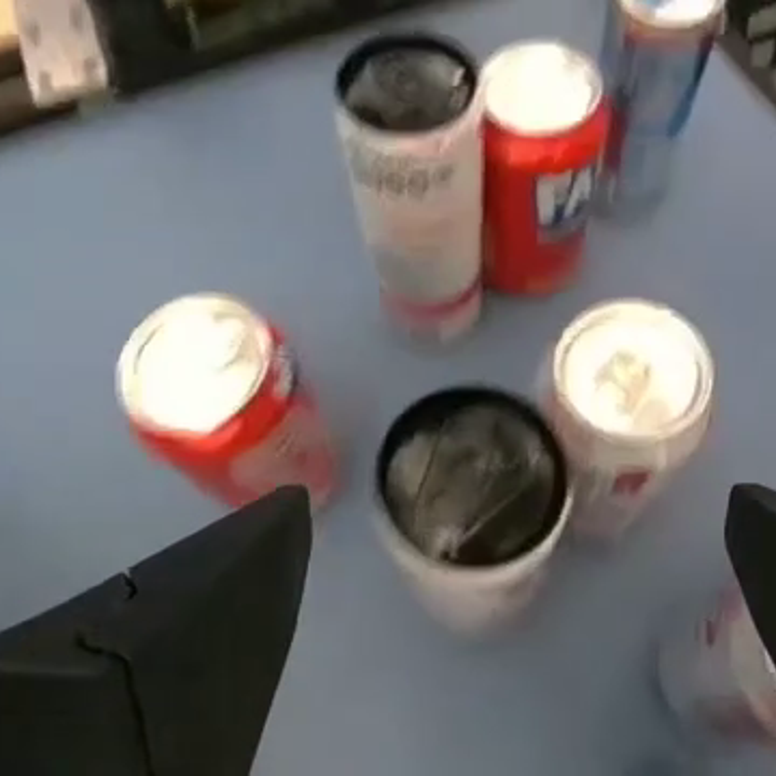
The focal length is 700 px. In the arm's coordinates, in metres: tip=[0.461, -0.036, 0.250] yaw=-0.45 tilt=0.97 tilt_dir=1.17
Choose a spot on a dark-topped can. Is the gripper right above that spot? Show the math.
Dark-topped can: pixel (470, 494)
Going straight down, the gripper lands at: (518, 754)
Gap right in the picture: about -0.011 m
Gap up in the picture: about 0.049 m
Picture right, in the arm's axes = (cos(yaw), sin(yaw)) = (cos(-0.45), sin(-0.45)) = (0.900, -0.435)
Picture up, in the arm's axes = (-sin(yaw), cos(yaw)) = (0.435, 0.900)
Move = gap right * picture right + gap up * picture up = -0.011 * (0.900, -0.435) + 0.049 * (0.435, 0.900) = (0.011, 0.049) m
Target = tip + move = (0.461, -0.036) + (0.011, 0.049) = (0.472, 0.013) m
Length of the move = sqrt(0.011^2 + 0.049^2) = 0.050 m
Lined up (within 0.02 m)? 0.050 >= 0.02, so no
